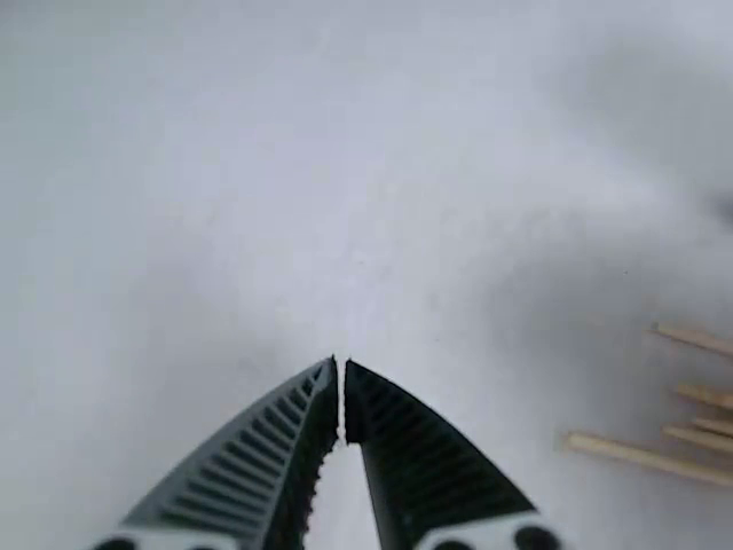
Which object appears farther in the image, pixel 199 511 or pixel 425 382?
pixel 425 382

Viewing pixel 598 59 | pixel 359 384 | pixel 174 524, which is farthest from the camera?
pixel 598 59

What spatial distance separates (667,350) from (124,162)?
0.803 ft

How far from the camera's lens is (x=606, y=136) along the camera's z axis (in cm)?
22.7

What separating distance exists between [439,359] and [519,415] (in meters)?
0.033

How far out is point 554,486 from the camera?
0.556ft

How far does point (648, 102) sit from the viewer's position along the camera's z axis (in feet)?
0.764

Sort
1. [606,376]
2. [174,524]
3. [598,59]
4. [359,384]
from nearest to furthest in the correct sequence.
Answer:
1. [174,524]
2. [359,384]
3. [606,376]
4. [598,59]

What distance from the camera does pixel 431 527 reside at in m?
0.082

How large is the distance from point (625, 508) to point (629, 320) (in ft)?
0.211

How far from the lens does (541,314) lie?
196 mm

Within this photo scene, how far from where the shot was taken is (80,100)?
0.273 m

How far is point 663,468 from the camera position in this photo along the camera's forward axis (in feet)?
0.551

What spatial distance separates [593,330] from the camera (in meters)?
0.191

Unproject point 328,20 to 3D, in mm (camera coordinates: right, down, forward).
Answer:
(-15, -133, 280)

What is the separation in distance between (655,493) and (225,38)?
0.282m

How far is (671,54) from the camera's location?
0.801 feet

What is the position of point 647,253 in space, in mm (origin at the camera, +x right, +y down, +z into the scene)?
(113, -6, 202)

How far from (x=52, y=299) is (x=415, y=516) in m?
0.198

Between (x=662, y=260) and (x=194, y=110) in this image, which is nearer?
(x=662, y=260)

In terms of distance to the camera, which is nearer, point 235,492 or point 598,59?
point 235,492

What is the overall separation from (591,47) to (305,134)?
14.4 centimetres

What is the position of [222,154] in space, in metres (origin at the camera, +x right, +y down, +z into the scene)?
(-0.063, -0.055, 0.248)
